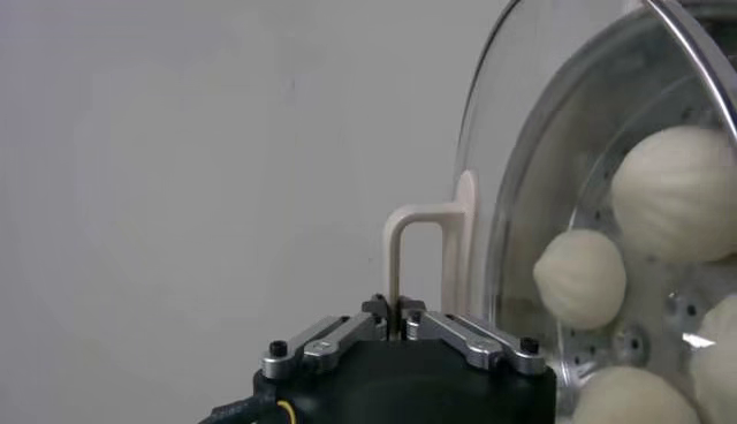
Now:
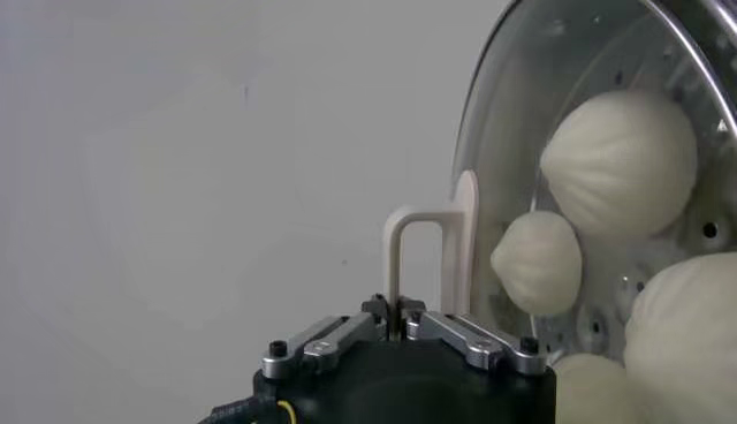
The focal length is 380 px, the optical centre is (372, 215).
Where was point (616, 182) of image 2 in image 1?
[692, 210]
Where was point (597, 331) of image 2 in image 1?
[635, 346]
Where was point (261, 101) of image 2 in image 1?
[304, 94]
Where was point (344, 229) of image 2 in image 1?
[370, 228]
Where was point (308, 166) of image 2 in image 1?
[342, 162]
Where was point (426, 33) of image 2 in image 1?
[471, 48]
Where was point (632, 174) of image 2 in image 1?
[709, 204]
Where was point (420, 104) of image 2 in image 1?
[458, 115]
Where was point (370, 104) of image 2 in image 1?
[409, 109]
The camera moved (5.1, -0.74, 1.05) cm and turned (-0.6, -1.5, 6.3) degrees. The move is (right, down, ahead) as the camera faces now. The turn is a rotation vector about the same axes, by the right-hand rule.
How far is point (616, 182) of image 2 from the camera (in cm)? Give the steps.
Same point in image 1: (692, 210)
Lens distortion: small
Corrected for the turn = (692, 210) rotated by (0.6, 1.5, -6.3) degrees = (707, 169)
Disparity in x = 707 - 616 = 91 px
Pixels from centre = 707 - 372 = 335 px
Depth = (focal length · move right - pixels from centre · move ahead) / disparity = (380 · 5.1 - 335 · 1.05) / 91 = (1938 - 351.75) / 91 = 1586.25 / 91 = 17.4 cm
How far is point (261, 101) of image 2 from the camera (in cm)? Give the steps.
Same point in image 1: (304, 94)
Lens distortion: small
Corrected for the turn = (304, 94) rotated by (0.6, 1.5, -6.3) degrees = (301, 98)
Disparity in x = 301 - 261 = 40 px
Pixels from centre = 301 - 372 = -71 px
Depth = (focal length · move right - pixels from centre · move ahead) / disparity = (380 · 5.1 - (-71) · 1.05) / 40 = (1938 - (-74.55)) / 40 = 2012.55 / 40 = 50.3 cm
